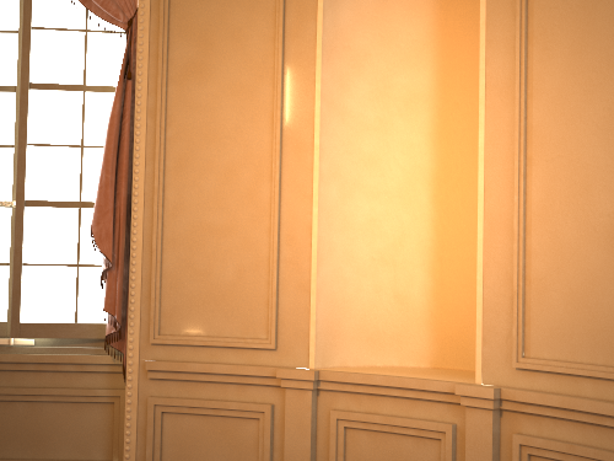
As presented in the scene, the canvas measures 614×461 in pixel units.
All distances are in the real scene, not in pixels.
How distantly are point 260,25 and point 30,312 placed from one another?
1.93m

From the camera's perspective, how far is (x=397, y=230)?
212 inches

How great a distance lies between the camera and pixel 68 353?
19.3 feet

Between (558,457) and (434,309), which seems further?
(434,309)

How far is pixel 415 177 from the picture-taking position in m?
5.37

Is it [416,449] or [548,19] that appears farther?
[416,449]

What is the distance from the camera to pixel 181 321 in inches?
218

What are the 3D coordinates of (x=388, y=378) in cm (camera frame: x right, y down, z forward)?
(37, 66, 487)

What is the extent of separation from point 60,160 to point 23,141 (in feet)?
0.68

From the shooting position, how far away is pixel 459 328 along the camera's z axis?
521 cm

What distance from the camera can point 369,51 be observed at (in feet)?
17.7

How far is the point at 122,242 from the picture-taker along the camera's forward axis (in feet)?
18.3

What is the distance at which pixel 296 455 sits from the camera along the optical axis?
5.15m

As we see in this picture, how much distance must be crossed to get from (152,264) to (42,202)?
747 mm

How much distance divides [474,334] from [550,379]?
0.89m

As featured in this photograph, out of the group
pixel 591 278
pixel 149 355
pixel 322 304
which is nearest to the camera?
pixel 591 278

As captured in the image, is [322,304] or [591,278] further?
[322,304]

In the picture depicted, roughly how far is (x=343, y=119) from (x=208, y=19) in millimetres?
887

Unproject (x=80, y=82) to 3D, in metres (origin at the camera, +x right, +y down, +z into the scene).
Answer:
(-1.20, -0.79, 5.90)

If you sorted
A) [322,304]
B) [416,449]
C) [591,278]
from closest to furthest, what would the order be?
[591,278], [416,449], [322,304]

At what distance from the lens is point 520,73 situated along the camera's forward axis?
14.5 feet

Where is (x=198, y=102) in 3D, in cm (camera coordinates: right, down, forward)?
(-55, -65, 554)

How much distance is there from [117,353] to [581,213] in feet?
9.09
